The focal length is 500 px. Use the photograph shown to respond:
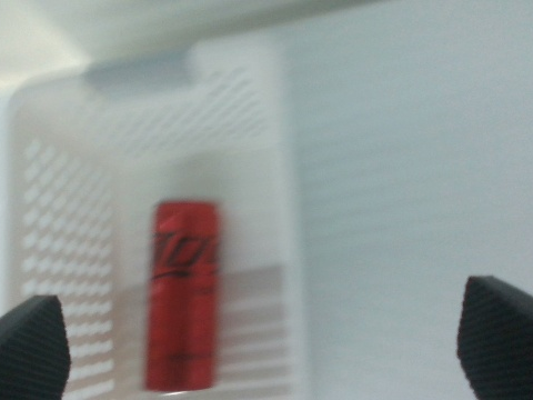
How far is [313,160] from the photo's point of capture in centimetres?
44.4

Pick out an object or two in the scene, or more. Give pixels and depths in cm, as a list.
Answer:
- red can (182, 291): 36.1 cm
- white perforated dustbin (52, 211): 34.5 cm

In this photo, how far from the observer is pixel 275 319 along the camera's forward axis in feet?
1.351

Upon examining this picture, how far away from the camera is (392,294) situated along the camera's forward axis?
16.46 inches

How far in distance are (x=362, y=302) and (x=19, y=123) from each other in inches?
11.47

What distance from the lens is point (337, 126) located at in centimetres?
44.8

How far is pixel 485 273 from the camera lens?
1.348 feet

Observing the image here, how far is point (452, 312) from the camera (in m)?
0.409

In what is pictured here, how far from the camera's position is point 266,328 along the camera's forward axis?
0.409 metres

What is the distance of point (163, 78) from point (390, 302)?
251 mm

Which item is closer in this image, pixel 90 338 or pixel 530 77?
pixel 90 338

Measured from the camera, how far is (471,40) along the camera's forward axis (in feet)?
1.452

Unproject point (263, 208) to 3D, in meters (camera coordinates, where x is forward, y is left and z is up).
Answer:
(0.435, 0.002, -0.007)

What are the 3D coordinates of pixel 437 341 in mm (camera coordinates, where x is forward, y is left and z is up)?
(409, -136, -112)

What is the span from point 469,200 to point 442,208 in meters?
0.022

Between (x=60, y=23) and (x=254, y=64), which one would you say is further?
(x=60, y=23)

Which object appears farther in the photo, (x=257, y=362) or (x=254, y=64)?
(x=257, y=362)

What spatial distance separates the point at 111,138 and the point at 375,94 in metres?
0.229
